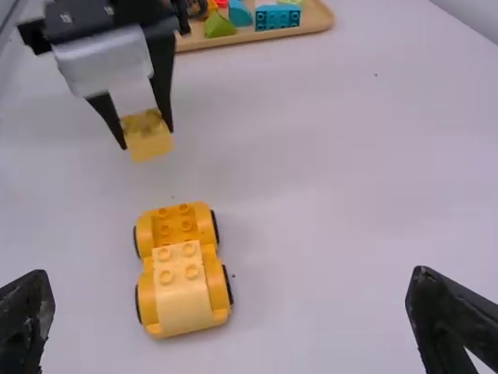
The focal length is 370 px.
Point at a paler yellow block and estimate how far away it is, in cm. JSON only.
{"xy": [180, 286], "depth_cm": 22.0}
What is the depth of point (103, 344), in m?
0.236
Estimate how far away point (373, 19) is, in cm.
53.9
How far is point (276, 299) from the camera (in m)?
0.250
